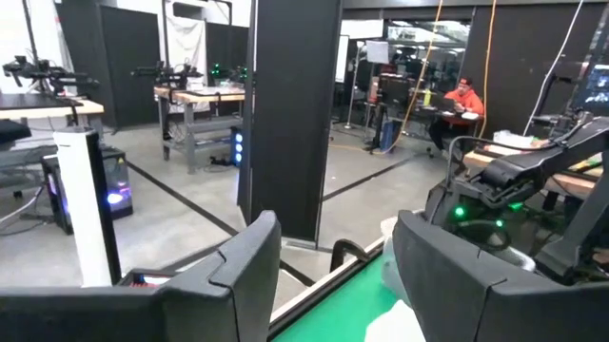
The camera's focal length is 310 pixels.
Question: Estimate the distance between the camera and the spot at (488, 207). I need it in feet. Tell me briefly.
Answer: I'd estimate 1.6 feet.

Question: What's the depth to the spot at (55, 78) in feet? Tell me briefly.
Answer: Close to 8.6 feet.

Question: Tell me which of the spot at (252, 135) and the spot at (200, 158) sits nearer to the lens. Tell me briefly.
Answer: The spot at (252, 135) is closest.

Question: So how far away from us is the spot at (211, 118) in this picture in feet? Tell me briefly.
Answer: 11.8 feet from the camera.

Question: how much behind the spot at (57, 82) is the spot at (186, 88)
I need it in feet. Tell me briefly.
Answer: I'd say 2.9 feet.

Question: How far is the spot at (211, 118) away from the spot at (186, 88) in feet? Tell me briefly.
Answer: About 1.4 feet.

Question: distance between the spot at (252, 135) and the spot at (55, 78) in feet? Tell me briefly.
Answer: That's roughly 6.4 feet.

